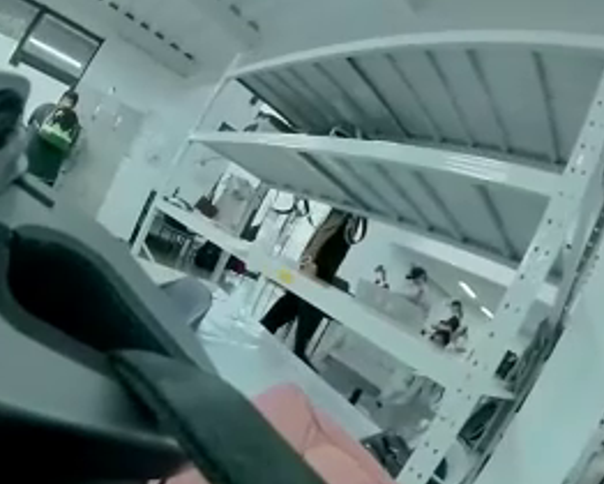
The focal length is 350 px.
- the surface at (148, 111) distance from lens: 181.6 in.
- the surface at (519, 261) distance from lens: 43.7 in.
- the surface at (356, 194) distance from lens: 60.8 in.
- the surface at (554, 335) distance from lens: 35.2 in.
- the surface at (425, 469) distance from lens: 20.8 in.
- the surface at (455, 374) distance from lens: 22.4 in.
